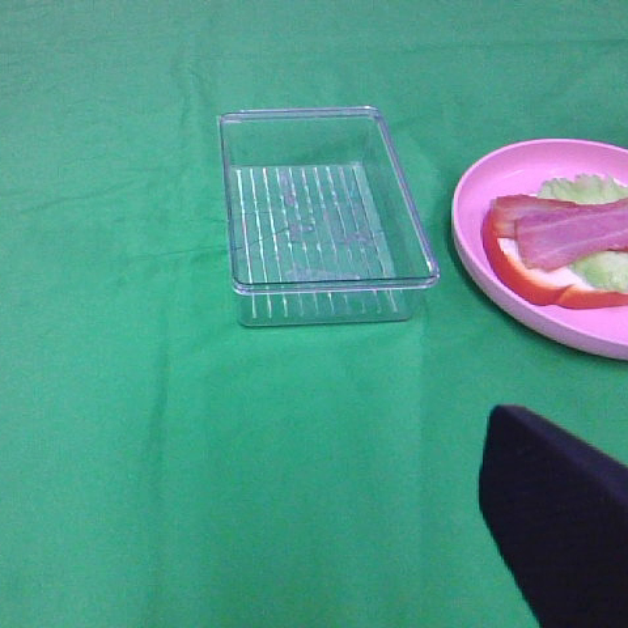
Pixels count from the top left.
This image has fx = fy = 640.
Looking down the gripper's axis, how far ahead of the tips is the plate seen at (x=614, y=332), in millimetres?
about 291 mm
In gripper-forward terms, how far away is the lettuce seen at (x=616, y=271) from the tips, in millimetres?
about 315 mm
In the left-right direction, how far is the lettuce seen at (x=616, y=271) from the fingers, in millimetres?
right 270 mm
How far left/right must the TCP travel to sit in line with the plate, in millimetres?
right 262 mm
